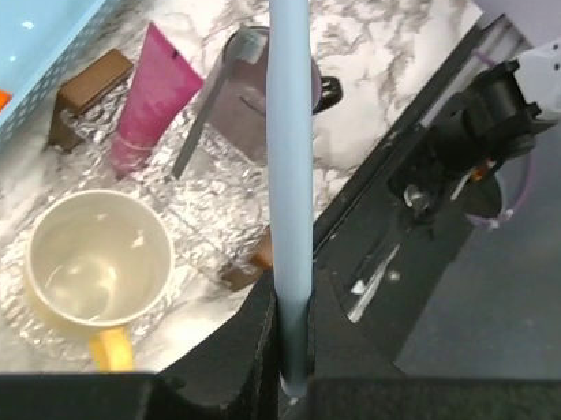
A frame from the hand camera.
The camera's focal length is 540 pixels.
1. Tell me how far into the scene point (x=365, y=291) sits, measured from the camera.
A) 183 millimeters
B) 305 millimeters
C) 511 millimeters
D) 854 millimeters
C) 511 millimeters
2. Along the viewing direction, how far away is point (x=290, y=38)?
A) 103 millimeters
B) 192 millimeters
A) 103 millimeters
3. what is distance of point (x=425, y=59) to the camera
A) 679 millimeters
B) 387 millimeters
A) 679 millimeters
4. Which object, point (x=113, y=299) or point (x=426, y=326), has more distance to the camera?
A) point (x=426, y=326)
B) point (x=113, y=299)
A) point (x=426, y=326)
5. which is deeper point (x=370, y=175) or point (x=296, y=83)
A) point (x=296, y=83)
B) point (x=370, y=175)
B) point (x=370, y=175)
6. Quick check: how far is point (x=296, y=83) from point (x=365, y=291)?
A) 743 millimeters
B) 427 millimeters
B) 427 millimeters
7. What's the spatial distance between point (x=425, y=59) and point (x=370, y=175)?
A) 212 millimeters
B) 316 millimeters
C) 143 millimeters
A) 212 millimeters
